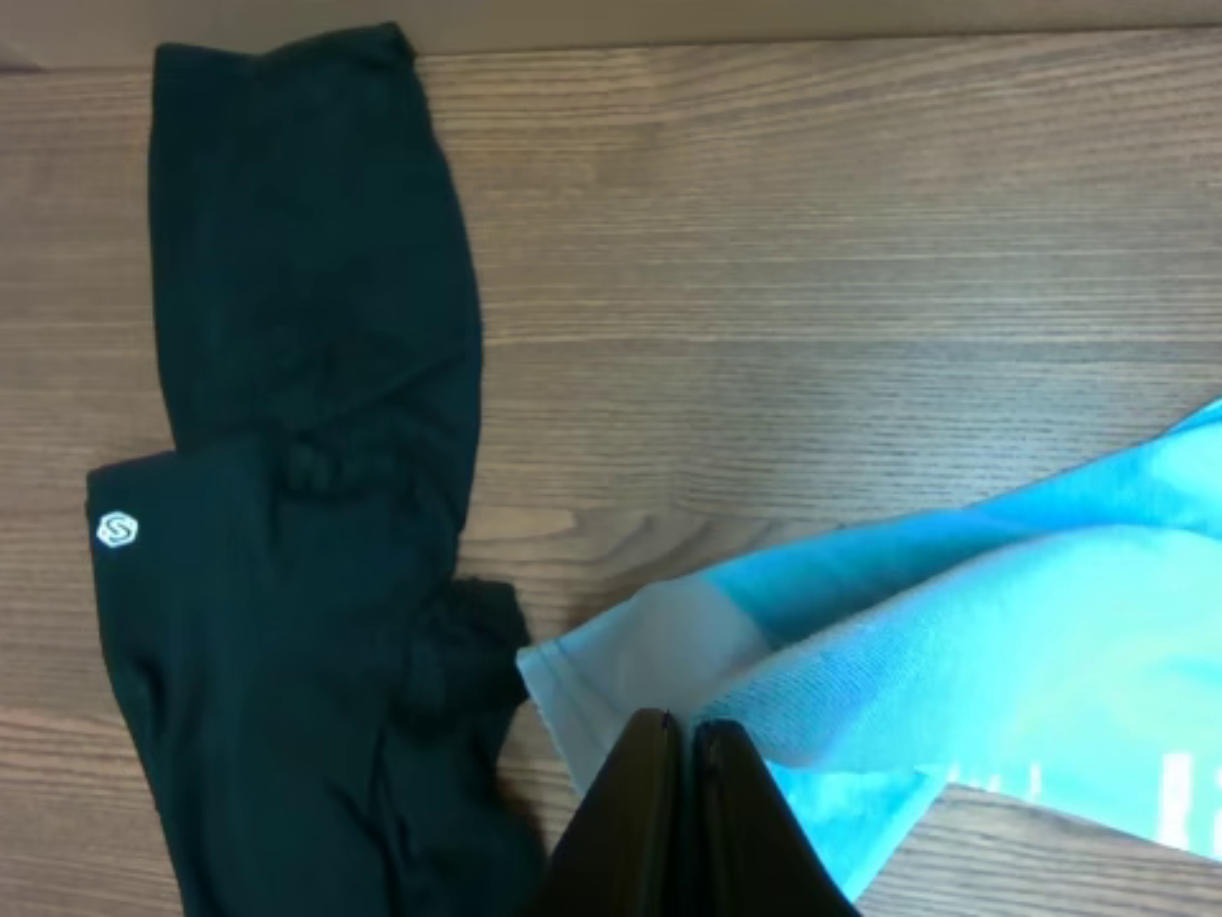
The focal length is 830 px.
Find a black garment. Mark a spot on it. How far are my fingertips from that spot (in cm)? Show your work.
Where the fingertips would meet: pixel (685, 753), depth ≈ 9.5 cm
Black garment: pixel (319, 691), depth ≈ 39.3 cm
Ahead = object depth − fingertip depth = 39.3 − 9.5 = 29.8 cm
Right of the fingertips ≈ -17.8 cm
Down from the fingertips ≈ 7.6 cm
Distance = √(ahead² + right² + down²) = √(29.8² + (-17.8)² + 7.6²) = 35.5 cm
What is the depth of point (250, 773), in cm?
39.1
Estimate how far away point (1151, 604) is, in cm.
35.2
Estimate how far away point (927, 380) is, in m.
0.408
